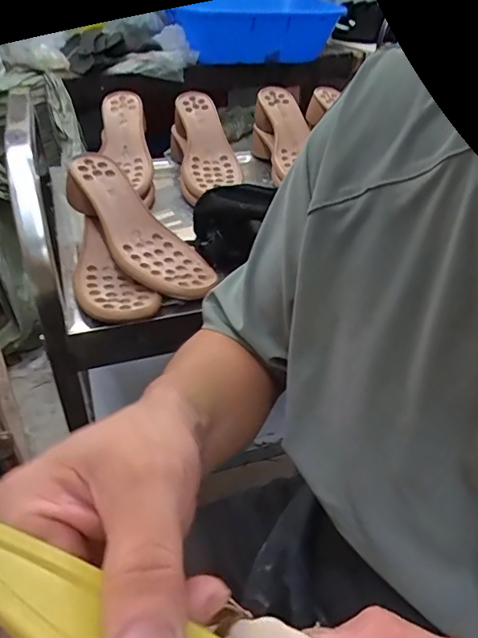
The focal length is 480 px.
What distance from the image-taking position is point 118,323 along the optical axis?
0.500 m

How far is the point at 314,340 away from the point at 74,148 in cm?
131.6

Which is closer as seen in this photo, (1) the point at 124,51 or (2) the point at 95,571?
(2) the point at 95,571

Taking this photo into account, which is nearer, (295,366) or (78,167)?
(295,366)

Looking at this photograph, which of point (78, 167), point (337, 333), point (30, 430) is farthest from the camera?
point (30, 430)

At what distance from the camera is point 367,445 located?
0.306 metres

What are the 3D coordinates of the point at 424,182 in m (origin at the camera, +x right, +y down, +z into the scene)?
(0.097, -0.072, 0.254)

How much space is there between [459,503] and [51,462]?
23.1 cm

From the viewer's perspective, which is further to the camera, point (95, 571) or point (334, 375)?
point (334, 375)

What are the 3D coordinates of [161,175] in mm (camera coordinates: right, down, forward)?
(-131, -242, 817)

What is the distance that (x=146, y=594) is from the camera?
133 millimetres

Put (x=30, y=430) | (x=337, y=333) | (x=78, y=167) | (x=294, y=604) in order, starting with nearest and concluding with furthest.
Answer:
1. (x=337, y=333)
2. (x=294, y=604)
3. (x=78, y=167)
4. (x=30, y=430)

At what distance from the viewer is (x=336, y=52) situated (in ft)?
6.515

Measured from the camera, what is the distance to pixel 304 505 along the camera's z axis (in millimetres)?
485

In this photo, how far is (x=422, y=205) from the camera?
256 millimetres

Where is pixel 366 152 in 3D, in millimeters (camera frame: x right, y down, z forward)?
(74, -96, 281)

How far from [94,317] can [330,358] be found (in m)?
0.269

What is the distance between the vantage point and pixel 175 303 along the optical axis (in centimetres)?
53.6

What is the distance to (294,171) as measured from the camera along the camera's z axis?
1.111 ft

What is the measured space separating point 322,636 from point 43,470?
11.3 centimetres

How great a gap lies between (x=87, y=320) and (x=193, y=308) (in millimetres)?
112

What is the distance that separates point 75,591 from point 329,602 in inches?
14.10

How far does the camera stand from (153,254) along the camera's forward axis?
56.2 cm
